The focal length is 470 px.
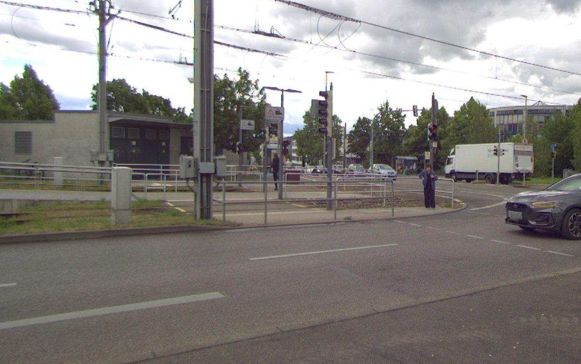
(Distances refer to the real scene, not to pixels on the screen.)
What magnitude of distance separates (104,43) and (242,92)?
10.5 m

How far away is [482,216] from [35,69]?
4344 cm

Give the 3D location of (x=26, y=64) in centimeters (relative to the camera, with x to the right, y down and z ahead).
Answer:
(-2280, -990, 4448)

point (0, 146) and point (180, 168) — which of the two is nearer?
point (180, 168)

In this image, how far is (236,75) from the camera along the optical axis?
109 ft

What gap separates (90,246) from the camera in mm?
8419

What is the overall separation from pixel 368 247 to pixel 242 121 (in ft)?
58.9

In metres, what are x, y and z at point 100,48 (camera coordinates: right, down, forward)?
(-8.74, -6.01, 23.24)

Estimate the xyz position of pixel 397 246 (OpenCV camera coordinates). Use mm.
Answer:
(1924, 1111, 8309)

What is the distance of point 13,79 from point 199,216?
4052 cm

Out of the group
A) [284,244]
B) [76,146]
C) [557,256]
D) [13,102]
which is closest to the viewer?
[557,256]

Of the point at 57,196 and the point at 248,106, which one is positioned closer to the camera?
the point at 57,196

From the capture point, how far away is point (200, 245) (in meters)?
8.49

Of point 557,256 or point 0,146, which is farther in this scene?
point 0,146

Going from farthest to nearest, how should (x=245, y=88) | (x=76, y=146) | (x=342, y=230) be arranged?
(x=245, y=88)
(x=76, y=146)
(x=342, y=230)

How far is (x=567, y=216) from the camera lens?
31.2 ft

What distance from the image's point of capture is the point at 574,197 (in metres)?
9.54

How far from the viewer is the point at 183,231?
10.1m

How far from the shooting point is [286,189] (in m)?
21.9

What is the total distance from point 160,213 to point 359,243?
619cm

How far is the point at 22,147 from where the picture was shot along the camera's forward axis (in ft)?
101

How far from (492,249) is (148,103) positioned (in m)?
57.1

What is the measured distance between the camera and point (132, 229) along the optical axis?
9982 mm
